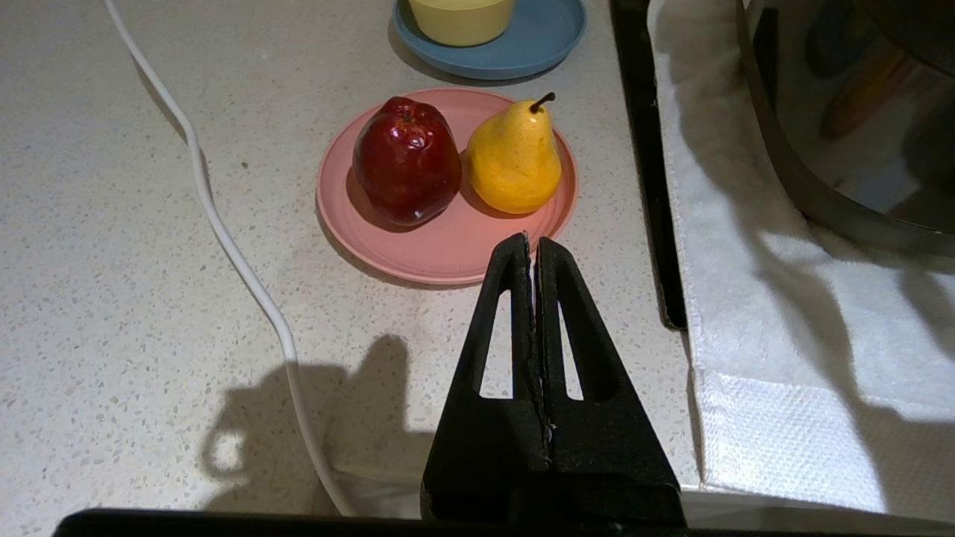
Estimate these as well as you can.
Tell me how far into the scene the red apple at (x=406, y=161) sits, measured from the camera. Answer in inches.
11.4 in.
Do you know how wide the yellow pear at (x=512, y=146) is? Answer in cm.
6.2 cm.
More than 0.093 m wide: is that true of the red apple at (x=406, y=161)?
No.
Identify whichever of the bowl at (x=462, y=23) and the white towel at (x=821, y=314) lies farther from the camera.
The bowl.
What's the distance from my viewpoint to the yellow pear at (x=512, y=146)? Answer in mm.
310 mm.
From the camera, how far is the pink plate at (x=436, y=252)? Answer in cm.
33.3 cm.
